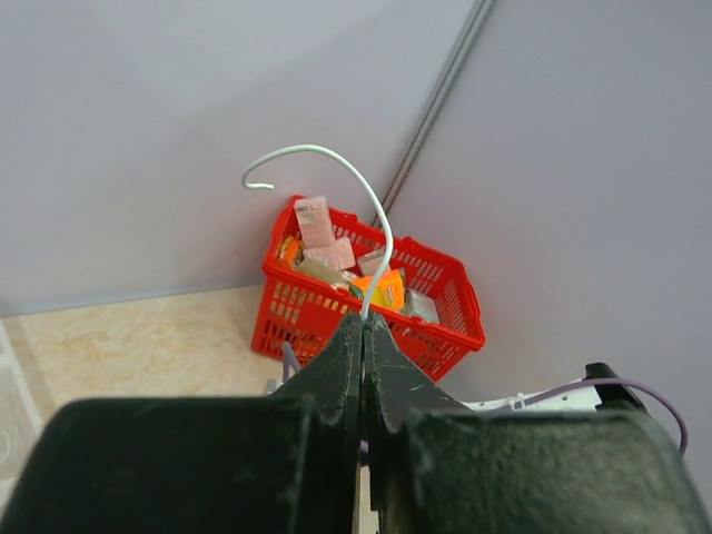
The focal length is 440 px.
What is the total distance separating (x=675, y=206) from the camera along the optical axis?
71.5cm

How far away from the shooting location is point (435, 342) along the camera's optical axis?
82.6cm

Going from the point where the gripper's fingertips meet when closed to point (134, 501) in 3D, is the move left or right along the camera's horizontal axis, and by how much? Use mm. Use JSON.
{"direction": "left", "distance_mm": 17}

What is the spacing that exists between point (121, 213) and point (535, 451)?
851mm

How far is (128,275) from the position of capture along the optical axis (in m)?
0.847

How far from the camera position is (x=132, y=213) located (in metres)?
0.769

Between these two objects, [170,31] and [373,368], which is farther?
[170,31]

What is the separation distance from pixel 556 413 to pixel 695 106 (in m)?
0.885

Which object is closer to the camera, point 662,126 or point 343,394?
point 343,394

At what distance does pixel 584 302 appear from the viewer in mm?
837

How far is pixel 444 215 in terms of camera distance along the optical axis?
1075 mm

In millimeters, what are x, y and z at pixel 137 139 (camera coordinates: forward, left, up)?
(693, 361, 206)

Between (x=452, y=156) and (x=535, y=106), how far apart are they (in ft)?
0.725

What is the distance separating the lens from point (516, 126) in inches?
36.07

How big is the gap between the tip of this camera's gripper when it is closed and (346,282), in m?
0.769

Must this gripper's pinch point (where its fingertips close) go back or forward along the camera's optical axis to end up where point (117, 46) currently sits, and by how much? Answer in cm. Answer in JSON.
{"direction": "forward", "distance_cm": 44.6}

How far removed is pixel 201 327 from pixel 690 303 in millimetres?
896

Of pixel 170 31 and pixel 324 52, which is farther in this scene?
pixel 324 52

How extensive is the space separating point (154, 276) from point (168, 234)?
10.5 centimetres

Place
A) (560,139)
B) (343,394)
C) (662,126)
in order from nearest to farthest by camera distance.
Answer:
(343,394) < (662,126) < (560,139)

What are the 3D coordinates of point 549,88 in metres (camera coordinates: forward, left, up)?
(0.862, -0.374, 0.359)

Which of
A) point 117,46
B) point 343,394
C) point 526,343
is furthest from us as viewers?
point 526,343

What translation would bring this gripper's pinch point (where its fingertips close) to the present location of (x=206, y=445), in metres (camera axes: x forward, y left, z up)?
(-0.117, 0.012, 0.006)

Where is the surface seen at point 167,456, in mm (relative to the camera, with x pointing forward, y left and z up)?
(31, 14, -14)

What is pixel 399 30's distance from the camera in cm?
86.9

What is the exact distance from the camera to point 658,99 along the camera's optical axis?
728mm

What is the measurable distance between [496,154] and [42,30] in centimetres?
81.4
